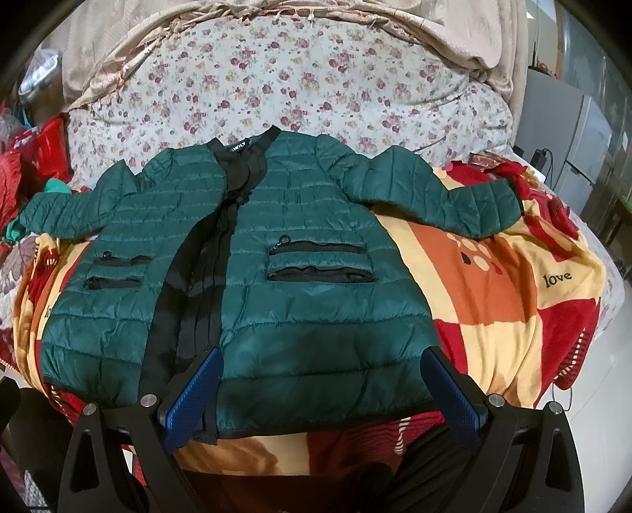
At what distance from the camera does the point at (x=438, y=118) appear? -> 52.4 centimeters
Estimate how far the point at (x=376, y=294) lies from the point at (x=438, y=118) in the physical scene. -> 63.3 centimeters
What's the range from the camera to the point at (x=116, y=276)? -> 22.8 centimeters
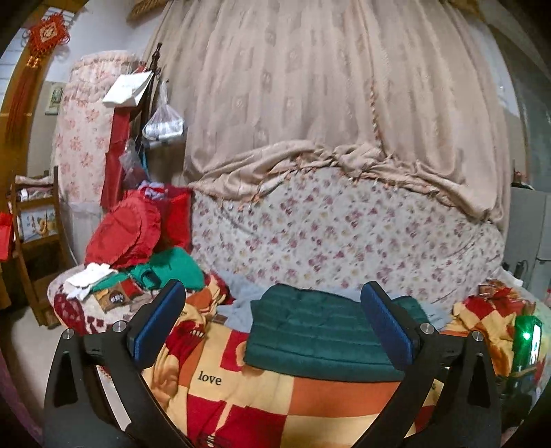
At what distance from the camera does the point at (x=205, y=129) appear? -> 103.3 centimeters
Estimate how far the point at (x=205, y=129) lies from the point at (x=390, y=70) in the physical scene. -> 108.0 centimeters
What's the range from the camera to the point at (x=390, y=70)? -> 78.8 centimeters
